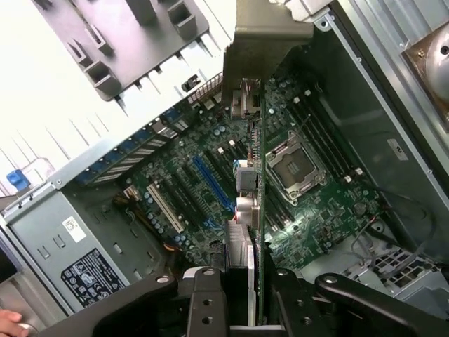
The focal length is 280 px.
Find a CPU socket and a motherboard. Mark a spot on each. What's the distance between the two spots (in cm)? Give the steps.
CPU socket: pixel (295, 170), depth ≈ 43.0 cm
Motherboard: pixel (318, 203), depth ≈ 43.6 cm
Offset in the image plane ≈ 6.5 cm
Depth offset = 43.6 - 43.0 = 0.6 cm
Distance = √(offset in the image plane² + depth offset²) = √(6.5² + 0.6²) = 6.5 cm
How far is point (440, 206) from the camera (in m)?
0.303
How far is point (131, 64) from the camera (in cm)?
43.5
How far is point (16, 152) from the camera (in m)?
0.441
